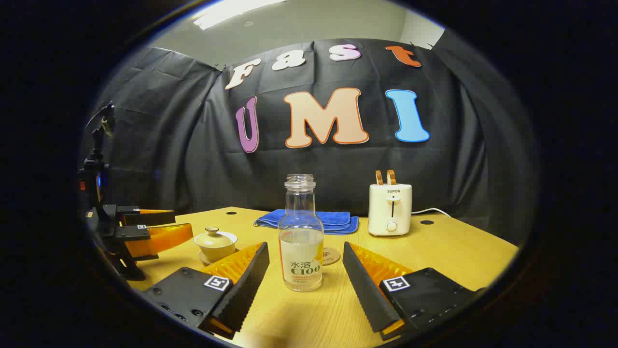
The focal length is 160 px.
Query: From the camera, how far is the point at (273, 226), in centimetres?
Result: 50.8
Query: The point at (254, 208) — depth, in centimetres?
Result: 81.7
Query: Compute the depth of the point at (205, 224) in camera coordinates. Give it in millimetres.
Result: 491
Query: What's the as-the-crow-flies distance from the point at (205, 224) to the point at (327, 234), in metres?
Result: 0.473
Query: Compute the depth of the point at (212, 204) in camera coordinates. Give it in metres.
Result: 0.932
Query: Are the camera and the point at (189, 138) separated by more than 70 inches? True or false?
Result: false
